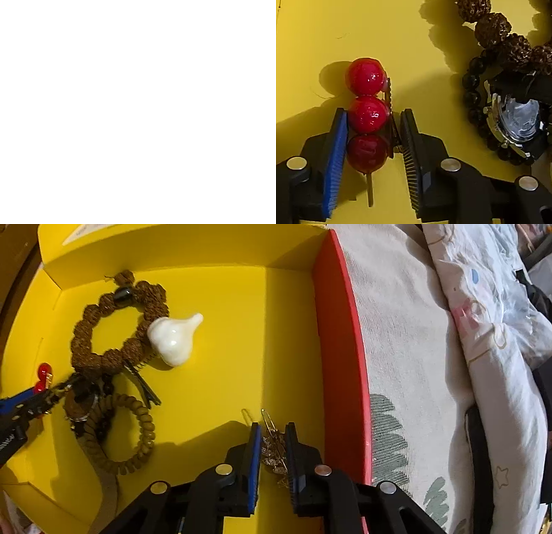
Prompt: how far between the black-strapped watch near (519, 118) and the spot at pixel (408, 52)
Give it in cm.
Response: I'd say 7.1 cm.

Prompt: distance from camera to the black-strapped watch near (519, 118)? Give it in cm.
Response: I'd estimate 12.9 cm.

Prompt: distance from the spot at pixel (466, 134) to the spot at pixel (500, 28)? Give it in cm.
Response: roughly 5.8 cm

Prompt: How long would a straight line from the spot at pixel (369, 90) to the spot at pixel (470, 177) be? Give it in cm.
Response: Close to 6.2 cm.

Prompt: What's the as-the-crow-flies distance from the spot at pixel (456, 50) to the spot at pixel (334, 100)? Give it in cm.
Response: Roughly 7.3 cm in a straight line.

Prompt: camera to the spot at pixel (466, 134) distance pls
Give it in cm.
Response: 14.1 cm or so.

